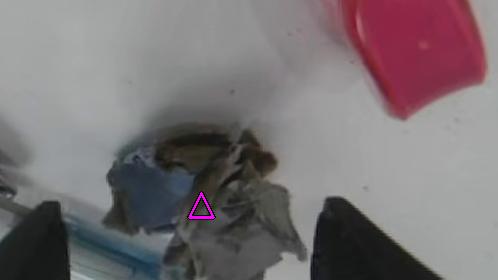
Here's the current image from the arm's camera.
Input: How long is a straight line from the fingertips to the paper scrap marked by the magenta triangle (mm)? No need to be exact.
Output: 4 mm
